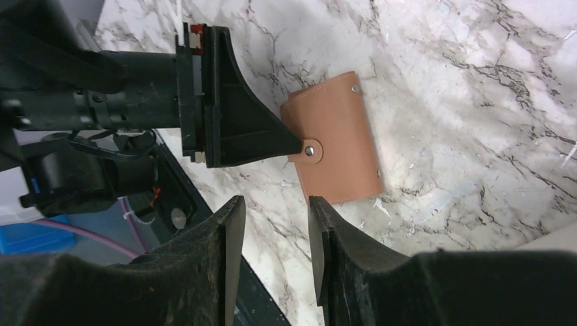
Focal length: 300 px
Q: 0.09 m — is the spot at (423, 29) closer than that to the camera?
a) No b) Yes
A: a)
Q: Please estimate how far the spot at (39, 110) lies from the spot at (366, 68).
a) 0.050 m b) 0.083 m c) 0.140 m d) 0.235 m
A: d)
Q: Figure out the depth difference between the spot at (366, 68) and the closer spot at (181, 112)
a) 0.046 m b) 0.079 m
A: a)
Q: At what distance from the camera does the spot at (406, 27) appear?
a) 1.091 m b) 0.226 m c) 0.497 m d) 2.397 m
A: b)
